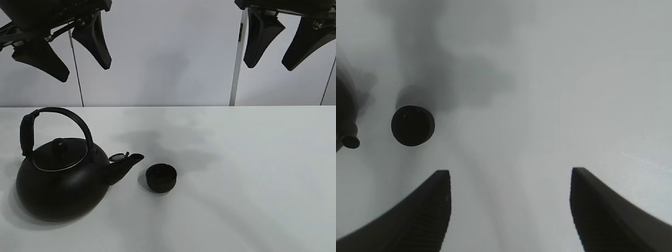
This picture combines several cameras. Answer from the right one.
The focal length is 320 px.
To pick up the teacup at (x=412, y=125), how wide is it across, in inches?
My estimate is 1.8 in.
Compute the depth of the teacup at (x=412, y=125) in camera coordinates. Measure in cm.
It's 33.3 cm away.
